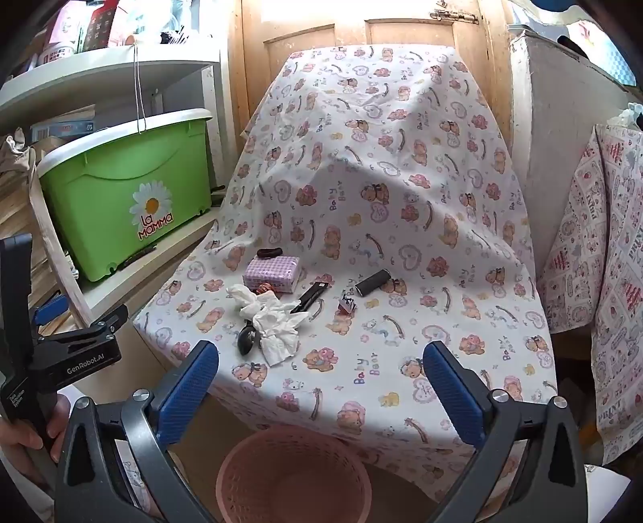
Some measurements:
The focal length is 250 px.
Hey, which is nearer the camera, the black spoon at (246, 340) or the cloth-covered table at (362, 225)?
That would be the black spoon.
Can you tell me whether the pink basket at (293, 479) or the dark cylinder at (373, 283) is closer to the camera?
The nearer one is the dark cylinder.
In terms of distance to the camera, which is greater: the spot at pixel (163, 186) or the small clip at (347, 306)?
The spot at pixel (163, 186) is the more distant one.
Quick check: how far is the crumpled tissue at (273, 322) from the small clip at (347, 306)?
The distance is about 8.8 centimetres.
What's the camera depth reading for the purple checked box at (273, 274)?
About 32.7 centimetres.
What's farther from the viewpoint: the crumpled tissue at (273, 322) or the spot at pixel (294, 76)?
That would be the spot at pixel (294, 76).
